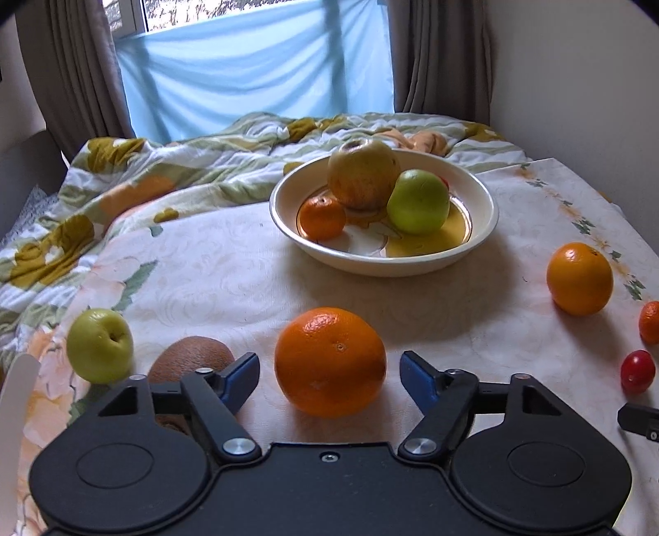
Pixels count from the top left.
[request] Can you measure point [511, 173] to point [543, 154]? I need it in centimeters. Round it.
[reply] 80 cm
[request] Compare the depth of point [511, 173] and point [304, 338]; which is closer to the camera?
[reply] Point [304, 338]
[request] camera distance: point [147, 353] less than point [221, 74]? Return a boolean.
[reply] True
